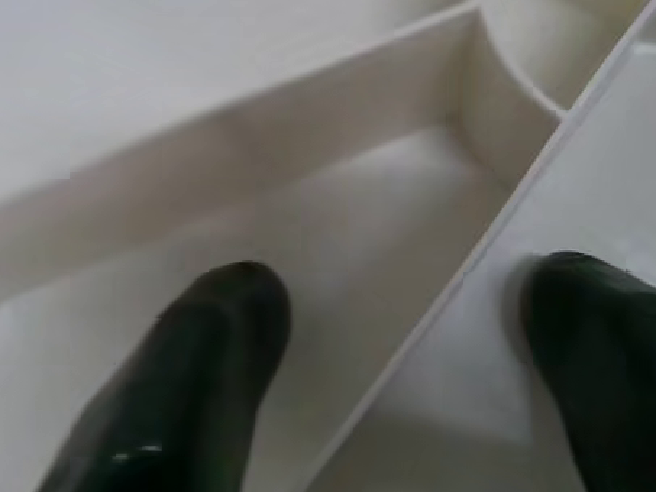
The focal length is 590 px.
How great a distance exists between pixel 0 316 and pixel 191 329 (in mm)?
76

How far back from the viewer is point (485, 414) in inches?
3.79

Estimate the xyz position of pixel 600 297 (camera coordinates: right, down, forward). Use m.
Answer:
(0.036, 0.007, 0.077)

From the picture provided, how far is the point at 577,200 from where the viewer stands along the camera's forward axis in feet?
0.351

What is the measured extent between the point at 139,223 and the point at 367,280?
1.81 inches

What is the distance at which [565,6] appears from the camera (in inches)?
4.73

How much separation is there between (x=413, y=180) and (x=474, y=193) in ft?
0.041

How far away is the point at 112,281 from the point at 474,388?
0.243ft

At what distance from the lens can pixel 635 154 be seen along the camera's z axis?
0.358ft

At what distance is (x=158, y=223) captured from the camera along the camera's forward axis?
0.118 m

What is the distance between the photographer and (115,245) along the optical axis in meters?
0.119

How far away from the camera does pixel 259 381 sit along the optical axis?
0.083m

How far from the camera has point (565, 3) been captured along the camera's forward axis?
0.120m

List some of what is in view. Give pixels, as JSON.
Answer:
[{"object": "thin rib", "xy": [446, 290]}]

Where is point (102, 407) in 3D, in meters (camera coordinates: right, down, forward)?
(-0.024, 0.017, 0.064)
